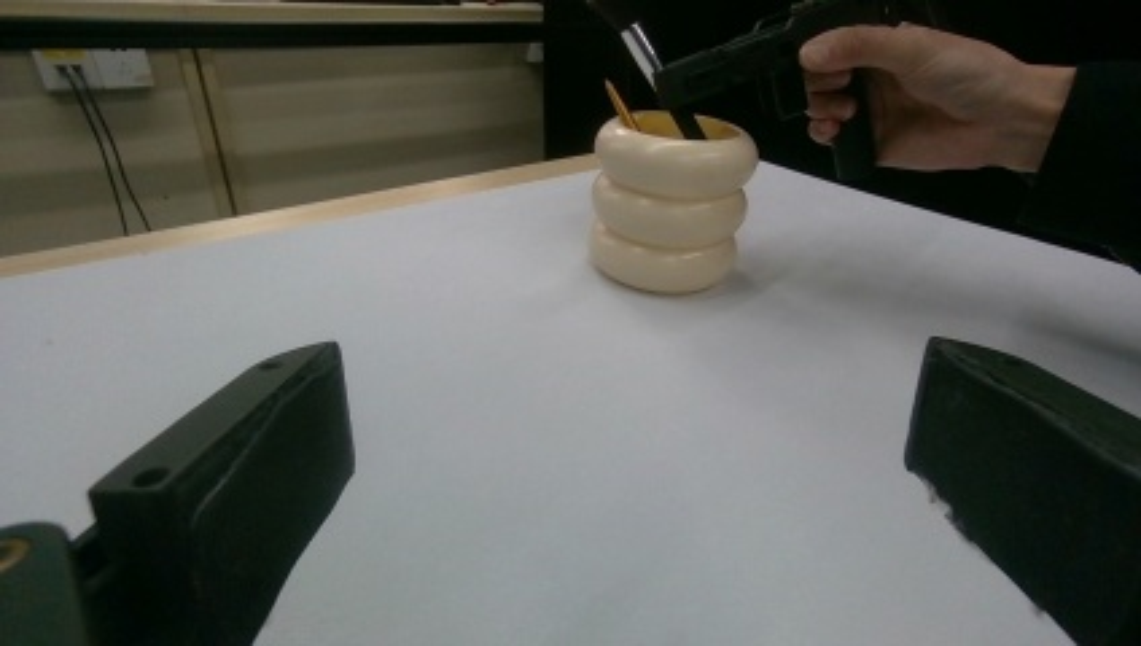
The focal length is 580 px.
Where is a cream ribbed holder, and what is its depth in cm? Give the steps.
Pixel: (671, 205)
Opposite edges: (592, 198), (745, 207)
Apparent size = √((745 - 592)² + (207 - 198)²) = 153 px
True size ≈ 9.5 cm
Depth = focal length × true size / apparent size = 580 × 9.5 / 153 = 36.0 cm
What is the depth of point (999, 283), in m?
0.42
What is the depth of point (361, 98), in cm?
153.0
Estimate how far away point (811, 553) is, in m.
0.21
